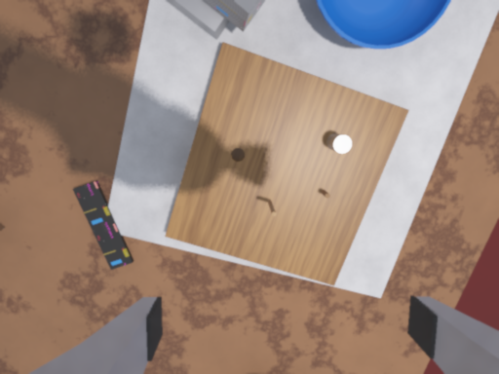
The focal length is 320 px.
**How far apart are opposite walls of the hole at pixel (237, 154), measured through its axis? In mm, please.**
Roughly 14 mm

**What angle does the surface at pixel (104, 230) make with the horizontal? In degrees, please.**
Roughly 0°

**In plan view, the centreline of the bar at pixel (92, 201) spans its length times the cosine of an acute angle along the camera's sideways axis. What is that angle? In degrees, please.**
Roughly 72°

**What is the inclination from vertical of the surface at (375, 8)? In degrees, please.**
Roughly 90°

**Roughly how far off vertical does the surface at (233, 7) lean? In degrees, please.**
Roughly 12°

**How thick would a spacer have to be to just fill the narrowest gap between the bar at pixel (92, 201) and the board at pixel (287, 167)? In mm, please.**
Roughly 48 mm

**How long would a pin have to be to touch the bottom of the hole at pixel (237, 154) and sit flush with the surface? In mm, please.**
Roughly 9 mm

